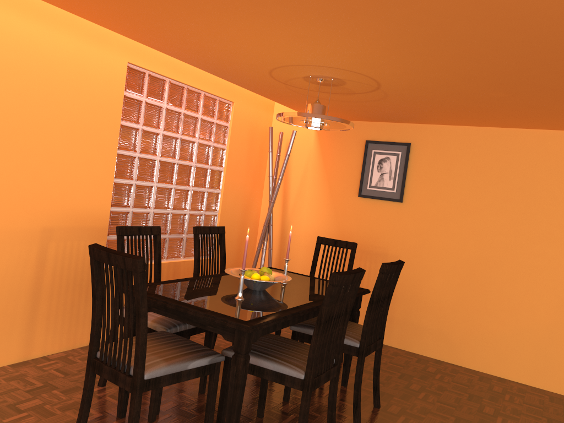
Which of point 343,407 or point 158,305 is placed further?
point 343,407

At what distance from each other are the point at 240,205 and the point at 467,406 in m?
2.26

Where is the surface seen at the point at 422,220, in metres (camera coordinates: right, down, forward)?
(1.06, 0.06, 3.66)

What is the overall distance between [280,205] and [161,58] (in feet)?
5.47

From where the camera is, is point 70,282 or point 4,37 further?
point 70,282

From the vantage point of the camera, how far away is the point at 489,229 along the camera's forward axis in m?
3.43

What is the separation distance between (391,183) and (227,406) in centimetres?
240

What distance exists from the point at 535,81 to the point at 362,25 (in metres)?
0.94

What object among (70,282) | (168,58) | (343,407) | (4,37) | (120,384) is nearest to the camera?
(120,384)

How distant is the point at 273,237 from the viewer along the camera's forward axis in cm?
432

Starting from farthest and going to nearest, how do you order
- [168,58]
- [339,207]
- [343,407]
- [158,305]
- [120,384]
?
1. [339,207]
2. [168,58]
3. [343,407]
4. [158,305]
5. [120,384]

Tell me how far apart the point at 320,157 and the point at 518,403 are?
2.27 meters

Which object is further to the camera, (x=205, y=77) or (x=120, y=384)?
(x=205, y=77)

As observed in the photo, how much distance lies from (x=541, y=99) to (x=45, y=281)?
2.78 m

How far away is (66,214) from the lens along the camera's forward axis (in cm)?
269

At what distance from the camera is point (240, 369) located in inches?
71.1

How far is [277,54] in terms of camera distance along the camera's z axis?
2311 millimetres

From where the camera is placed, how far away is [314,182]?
413 centimetres

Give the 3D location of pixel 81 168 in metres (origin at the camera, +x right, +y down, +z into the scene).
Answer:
(-1.12, -0.24, 2.74)

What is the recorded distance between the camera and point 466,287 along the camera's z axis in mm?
3497

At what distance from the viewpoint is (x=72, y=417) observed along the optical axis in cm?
209

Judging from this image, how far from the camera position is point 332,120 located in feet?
8.22

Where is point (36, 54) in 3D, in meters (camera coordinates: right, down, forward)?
(-1.22, -0.78, 2.42)
